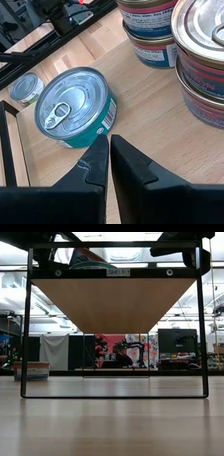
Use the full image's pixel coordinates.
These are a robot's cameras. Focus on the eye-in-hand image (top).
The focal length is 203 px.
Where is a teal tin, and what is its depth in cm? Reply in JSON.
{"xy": [75, 112], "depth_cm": 20.1}
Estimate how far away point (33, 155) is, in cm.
23.5
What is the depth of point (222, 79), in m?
0.117
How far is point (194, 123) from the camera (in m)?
0.178
